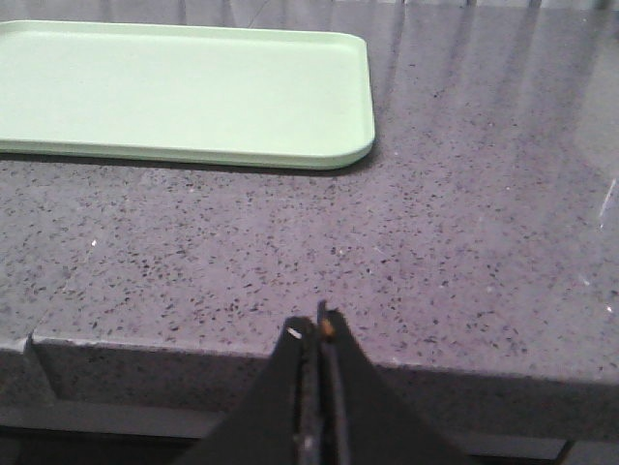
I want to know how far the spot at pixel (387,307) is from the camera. ~0.193 m
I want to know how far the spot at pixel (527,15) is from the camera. ~0.629 m
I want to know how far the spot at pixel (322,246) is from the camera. ~0.225 m
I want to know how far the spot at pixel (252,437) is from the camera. ~0.067 m
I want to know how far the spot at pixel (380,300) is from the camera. ~0.196 m
